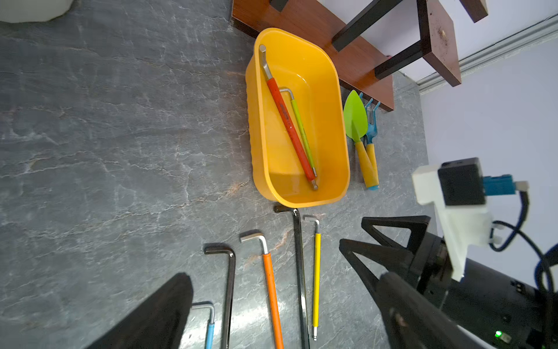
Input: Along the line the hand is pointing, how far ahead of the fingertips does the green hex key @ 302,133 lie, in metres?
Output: 0.285
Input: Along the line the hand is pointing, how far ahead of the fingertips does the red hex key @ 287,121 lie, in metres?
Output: 0.273
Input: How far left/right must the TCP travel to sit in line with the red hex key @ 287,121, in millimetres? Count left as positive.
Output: -11
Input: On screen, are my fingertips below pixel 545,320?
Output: no
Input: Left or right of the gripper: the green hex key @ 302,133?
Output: right
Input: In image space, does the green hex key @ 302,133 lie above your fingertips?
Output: yes
